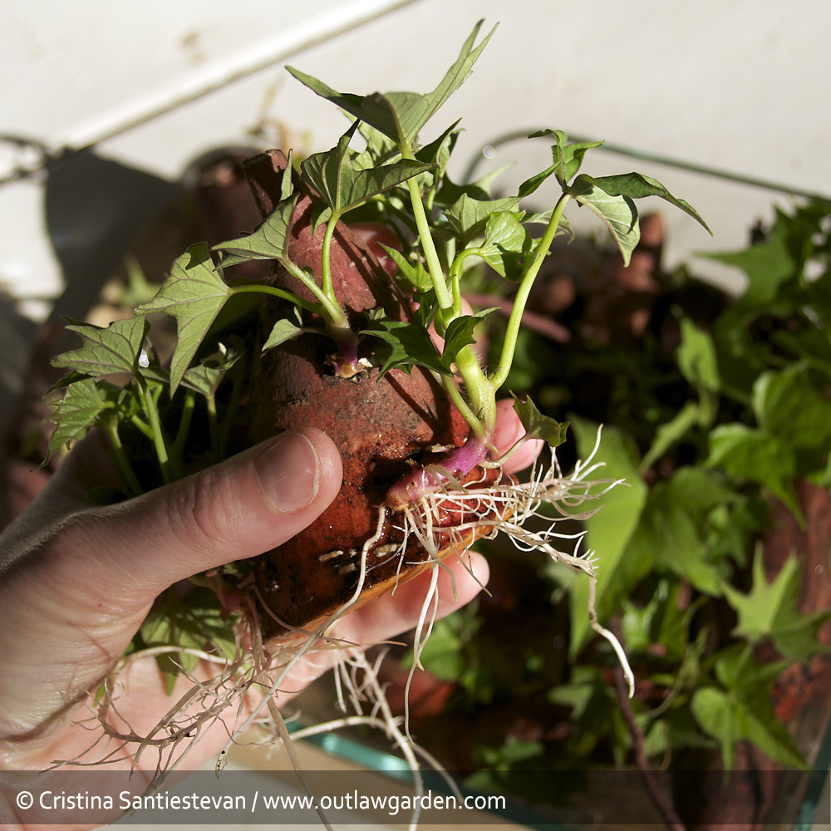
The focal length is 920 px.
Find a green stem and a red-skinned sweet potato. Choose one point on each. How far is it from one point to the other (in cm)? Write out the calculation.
Green stem: pixel (446, 315), depth ≈ 20.3 cm
Red-skinned sweet potato: pixel (346, 417), depth ≈ 20.9 cm
Gap in the image plane ≈ 3.2 cm
Depth gap = 20.9 - 20.3 = 0.6 cm
Straight-line distance = sqrt(gap in the image plane^2 + depth gap^2) = sqrt(3.2^2 + 0.6^2) = 3.3 cm
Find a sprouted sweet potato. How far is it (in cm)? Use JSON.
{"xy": [350, 384], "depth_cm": 20.9}
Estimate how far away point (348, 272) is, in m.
0.214
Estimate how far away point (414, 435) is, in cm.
21.1
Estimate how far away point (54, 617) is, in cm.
22.4
